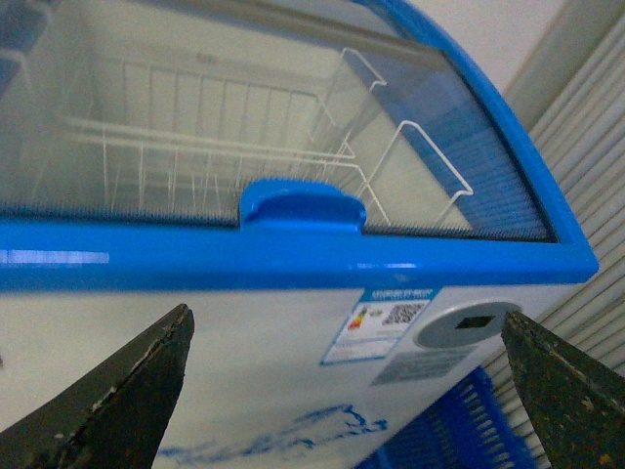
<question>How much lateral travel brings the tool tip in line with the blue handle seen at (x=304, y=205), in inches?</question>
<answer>Left 0.5in</answer>
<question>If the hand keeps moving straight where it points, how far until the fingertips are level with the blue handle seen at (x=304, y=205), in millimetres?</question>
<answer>Roughly 135mm</answer>
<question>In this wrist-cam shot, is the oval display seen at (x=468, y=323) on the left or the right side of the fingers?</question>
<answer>Right</answer>
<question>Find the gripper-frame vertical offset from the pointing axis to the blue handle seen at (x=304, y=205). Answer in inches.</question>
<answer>Down 1.2in</answer>
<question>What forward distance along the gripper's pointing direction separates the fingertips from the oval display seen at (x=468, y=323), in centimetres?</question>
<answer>Roughly 17.3cm</answer>
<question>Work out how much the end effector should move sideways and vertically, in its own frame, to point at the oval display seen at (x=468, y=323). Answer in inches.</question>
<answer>Right 4.9in; down 6.2in</answer>
